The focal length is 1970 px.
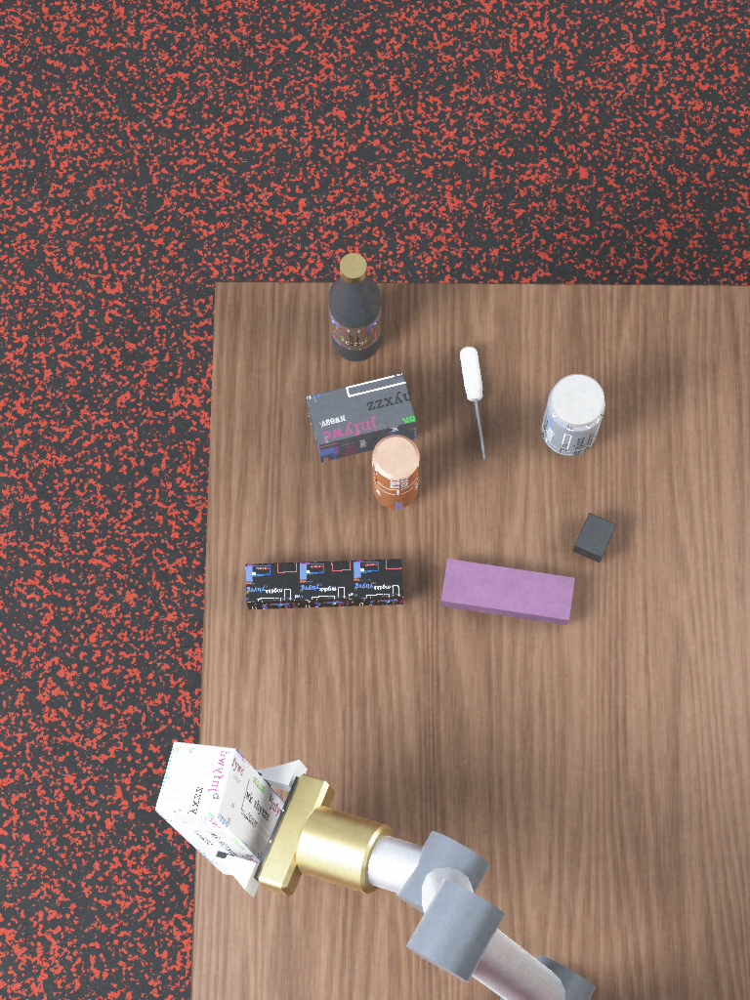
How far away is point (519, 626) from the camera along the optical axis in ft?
7.568

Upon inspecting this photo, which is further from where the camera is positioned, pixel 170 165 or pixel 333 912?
pixel 170 165

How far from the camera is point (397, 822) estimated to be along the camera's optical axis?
2246mm

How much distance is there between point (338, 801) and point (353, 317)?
0.552m

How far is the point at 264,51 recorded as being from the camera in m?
3.332

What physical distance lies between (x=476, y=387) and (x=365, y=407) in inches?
5.84

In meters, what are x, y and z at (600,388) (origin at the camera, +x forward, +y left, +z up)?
(2.256, -0.257, 0.128)

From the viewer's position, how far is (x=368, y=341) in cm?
233.9

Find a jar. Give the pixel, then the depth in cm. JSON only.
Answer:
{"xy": [573, 414], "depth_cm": 224.7}

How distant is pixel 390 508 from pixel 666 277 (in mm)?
1055

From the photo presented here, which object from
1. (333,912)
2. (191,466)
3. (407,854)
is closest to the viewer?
(407,854)

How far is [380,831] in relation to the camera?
194.3cm

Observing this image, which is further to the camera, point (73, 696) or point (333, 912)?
point (73, 696)

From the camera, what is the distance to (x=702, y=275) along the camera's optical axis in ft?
10.557

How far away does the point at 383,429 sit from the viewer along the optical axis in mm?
2297

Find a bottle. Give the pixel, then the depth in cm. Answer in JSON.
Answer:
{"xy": [354, 311], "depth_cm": 224.9}

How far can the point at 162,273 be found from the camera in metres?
3.225

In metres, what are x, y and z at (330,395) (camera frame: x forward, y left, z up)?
(2.308, 0.052, 0.123)

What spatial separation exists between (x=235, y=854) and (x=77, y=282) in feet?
4.723
